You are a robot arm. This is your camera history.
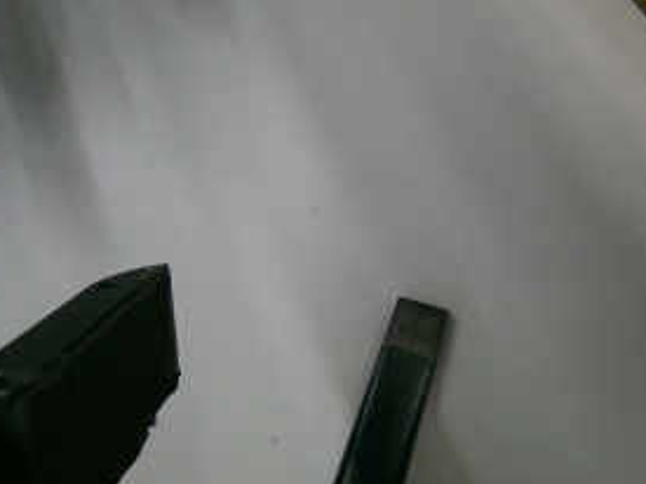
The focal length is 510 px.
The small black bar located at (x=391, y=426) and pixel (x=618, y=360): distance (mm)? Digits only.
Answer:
70
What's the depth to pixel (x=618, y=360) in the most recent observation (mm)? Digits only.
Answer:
142
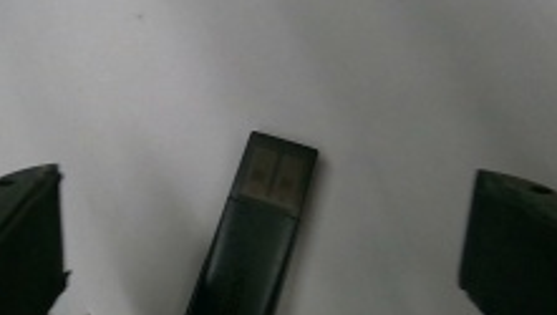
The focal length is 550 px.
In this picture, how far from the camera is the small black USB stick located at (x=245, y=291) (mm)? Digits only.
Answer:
114
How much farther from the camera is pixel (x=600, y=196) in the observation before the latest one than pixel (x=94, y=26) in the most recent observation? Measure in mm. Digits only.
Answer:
23
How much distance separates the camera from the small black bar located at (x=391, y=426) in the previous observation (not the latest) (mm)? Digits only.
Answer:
140
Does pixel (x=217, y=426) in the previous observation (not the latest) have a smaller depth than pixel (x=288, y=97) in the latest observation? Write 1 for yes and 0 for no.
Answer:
0
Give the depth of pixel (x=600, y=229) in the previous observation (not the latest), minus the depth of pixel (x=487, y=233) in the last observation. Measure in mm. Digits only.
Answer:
64
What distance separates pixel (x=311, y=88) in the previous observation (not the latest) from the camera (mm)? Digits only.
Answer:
194
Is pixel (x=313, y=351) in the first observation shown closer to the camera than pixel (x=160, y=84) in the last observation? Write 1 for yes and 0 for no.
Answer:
0
